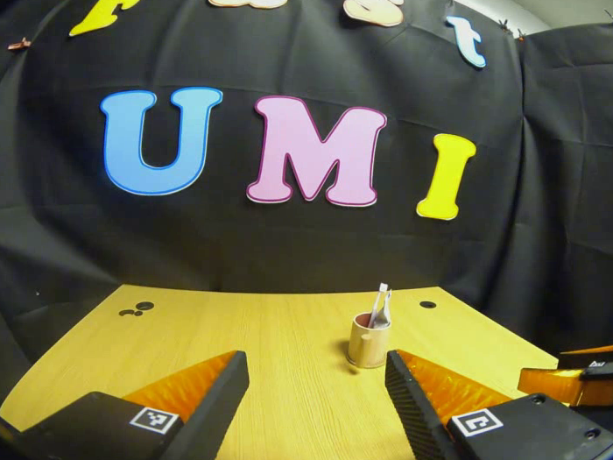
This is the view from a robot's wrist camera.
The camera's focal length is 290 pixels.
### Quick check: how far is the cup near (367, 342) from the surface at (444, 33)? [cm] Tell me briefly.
Estimated: 102.3 centimetres.

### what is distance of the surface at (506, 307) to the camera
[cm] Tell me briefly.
Roughly 83.0 centimetres.

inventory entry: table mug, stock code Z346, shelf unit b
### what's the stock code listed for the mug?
it's Z346

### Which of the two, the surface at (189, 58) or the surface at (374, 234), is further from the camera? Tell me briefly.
The surface at (374, 234) is deeper.

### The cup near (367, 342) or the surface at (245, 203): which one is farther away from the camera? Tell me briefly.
I'd go with the surface at (245, 203).

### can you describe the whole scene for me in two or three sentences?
a gripper with black and orange fingers reaches over a light wooden table, where a cup stands with something pale sticking out of it. behind the table hangs a dark, wrinkled cloth decorated with big colorful letters. more letters are partly cut off along the top of the view.

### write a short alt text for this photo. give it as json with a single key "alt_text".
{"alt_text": "a gripper with orange fingers over a wooden table with a cup on it, in front of a black cloth with colorful letters"}

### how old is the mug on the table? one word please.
unknown

